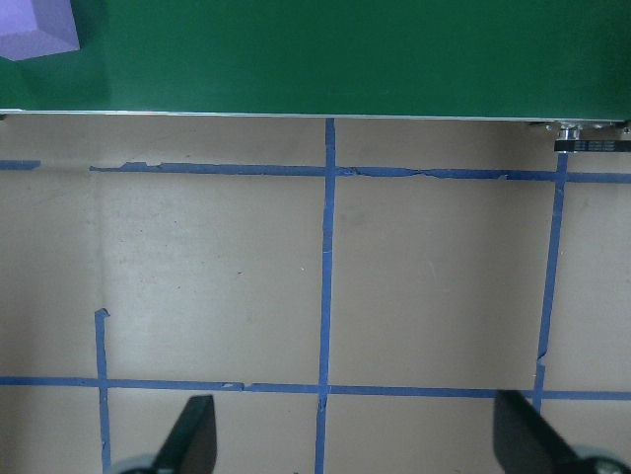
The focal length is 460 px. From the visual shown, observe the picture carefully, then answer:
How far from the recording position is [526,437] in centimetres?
12.2

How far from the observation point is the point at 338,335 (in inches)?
19.70

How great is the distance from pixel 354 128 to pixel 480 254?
18.8cm

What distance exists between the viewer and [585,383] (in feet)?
1.664

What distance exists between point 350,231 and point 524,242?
185mm

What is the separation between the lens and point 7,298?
1.631 feet

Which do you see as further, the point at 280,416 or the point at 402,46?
the point at 280,416

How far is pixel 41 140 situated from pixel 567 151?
0.523m

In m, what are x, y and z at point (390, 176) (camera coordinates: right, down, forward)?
(0.074, -0.063, 0.475)

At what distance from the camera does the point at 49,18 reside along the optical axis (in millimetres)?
356

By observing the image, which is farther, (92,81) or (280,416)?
(280,416)

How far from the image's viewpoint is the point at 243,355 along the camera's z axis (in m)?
0.505

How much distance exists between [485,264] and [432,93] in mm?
198

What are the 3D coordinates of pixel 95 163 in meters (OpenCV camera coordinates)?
(-0.234, -0.076, 0.475)

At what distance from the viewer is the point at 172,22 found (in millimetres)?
381

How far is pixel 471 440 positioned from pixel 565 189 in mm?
297

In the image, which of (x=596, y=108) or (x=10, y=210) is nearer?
(x=596, y=108)

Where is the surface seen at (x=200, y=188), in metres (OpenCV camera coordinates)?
(-0.124, -0.051, 0.478)

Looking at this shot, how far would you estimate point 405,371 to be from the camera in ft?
1.661

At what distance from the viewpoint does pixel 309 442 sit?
519 mm

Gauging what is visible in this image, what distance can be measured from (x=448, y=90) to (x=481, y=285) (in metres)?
0.215
